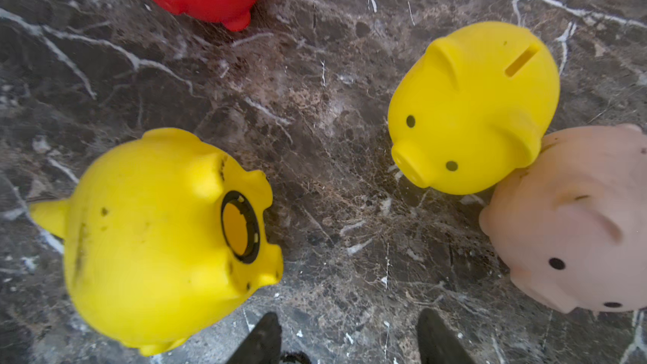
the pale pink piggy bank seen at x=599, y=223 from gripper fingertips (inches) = 5.5
